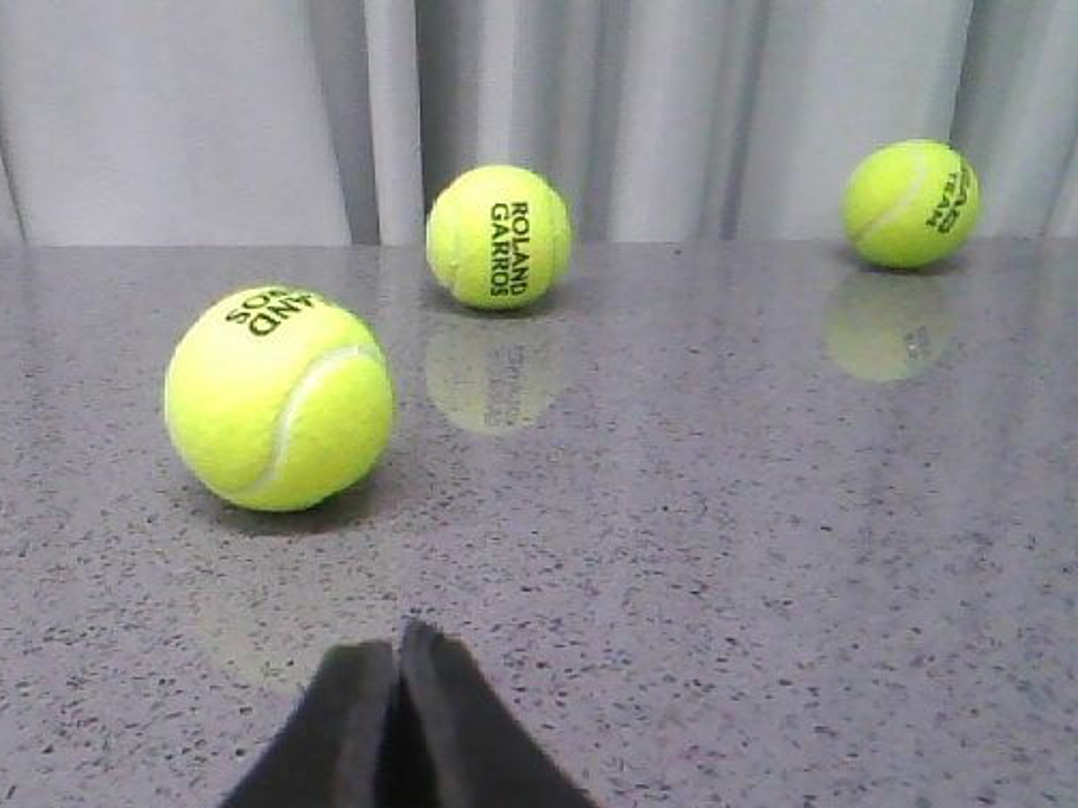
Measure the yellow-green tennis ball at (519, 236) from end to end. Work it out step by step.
Real size ≈ 6.8 cm
Endpoints: (427, 236), (571, 236)
Apparent size = 571 - 427 = 144 px
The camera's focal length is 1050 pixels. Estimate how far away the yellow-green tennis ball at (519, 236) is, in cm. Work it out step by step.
Distance = focal length · real size / apparent size = 1050 · 6.8 / 144 = 49.6 cm
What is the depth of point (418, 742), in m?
0.099
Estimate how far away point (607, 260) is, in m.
0.605
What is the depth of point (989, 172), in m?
0.625
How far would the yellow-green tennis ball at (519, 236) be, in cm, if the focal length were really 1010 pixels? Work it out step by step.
Distance = focal length · real size / apparent size = 1010 · 6.8 / 144 = 47.7 cm
